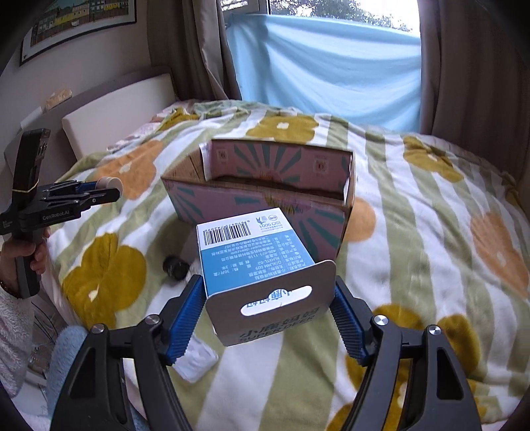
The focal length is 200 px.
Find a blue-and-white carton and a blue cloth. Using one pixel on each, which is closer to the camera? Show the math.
Blue-and-white carton: pixel (265, 286), depth ≈ 8.8 cm
Blue cloth: pixel (357, 72), depth ≈ 74.4 cm
Comparison: 8.8 < 74.4
Answer: blue-and-white carton
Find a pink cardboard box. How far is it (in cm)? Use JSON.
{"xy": [234, 177], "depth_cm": 46.9}
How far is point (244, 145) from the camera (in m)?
0.41
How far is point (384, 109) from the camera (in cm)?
81.9
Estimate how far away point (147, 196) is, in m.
0.47
